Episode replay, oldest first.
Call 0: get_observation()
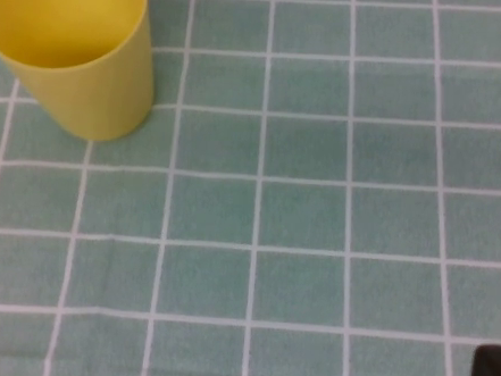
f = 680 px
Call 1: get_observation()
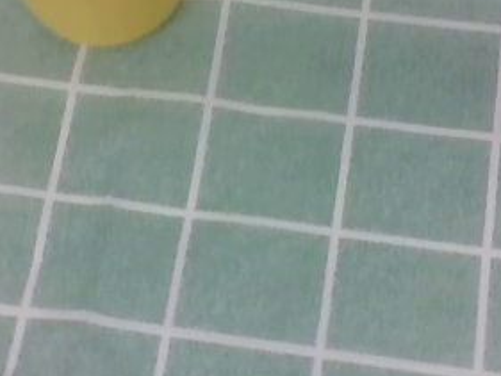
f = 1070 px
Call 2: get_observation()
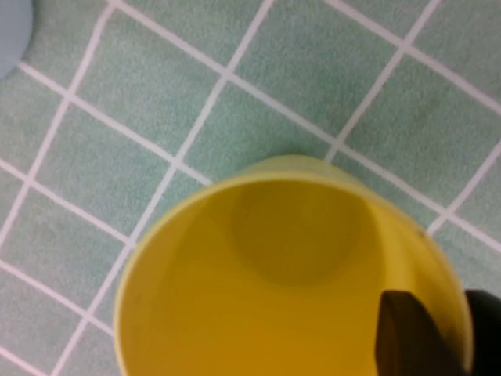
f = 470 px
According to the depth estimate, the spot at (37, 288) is 21.5 cm from the camera.
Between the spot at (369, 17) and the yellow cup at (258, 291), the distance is 11.2 cm.
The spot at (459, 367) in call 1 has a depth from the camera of 33.9 cm.
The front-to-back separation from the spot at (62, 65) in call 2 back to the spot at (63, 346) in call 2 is 3.3 cm.
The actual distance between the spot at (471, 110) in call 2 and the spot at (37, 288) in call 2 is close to 19.7 cm.
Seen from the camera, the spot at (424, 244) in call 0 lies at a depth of 36.4 cm.
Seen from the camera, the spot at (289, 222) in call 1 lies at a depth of 35.6 cm.
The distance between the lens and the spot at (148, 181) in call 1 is 36.1 cm.
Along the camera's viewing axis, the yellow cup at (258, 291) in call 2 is 18.9 cm out.
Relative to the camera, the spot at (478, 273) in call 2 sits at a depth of 19.5 cm.
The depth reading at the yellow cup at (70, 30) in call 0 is 38.2 cm.
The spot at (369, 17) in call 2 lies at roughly 17.4 cm from the camera.
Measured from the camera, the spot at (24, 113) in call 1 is 37.1 cm away.
